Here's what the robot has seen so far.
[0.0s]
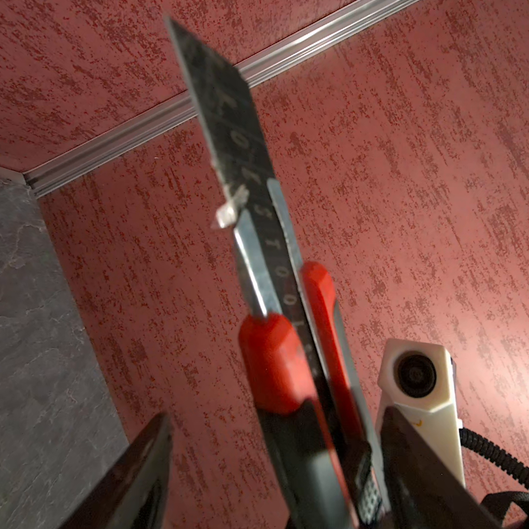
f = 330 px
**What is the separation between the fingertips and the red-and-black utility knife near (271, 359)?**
0.041 m

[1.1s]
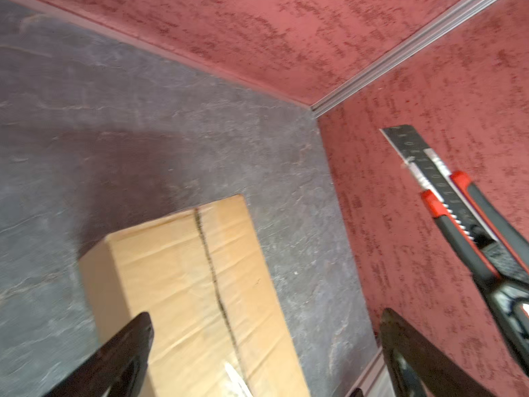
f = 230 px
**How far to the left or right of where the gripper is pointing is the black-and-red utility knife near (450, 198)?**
0.126 m to the right

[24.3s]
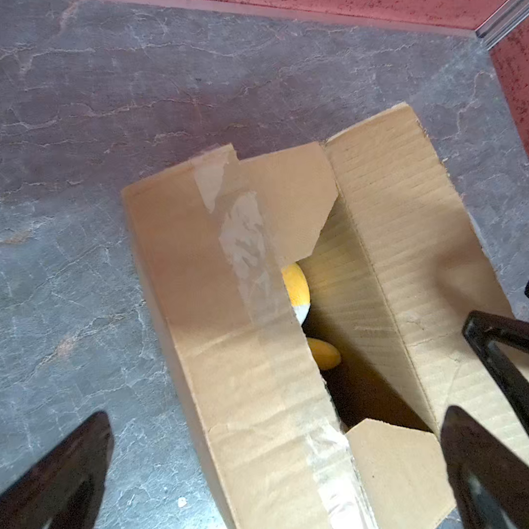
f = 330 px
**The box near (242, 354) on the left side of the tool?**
yes

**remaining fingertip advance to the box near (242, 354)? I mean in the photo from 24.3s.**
0.068 m

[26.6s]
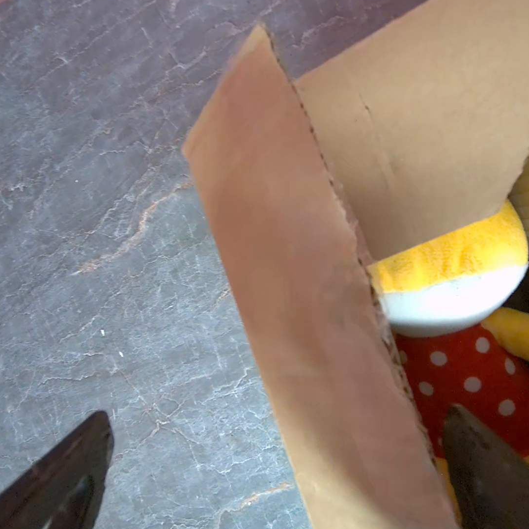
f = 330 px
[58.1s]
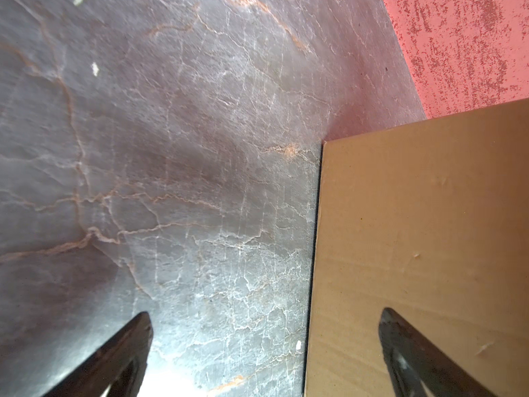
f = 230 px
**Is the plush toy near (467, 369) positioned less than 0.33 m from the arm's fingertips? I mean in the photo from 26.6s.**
yes

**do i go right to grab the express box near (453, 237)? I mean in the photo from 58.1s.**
yes

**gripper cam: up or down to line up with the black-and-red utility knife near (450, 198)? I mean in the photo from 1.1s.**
up

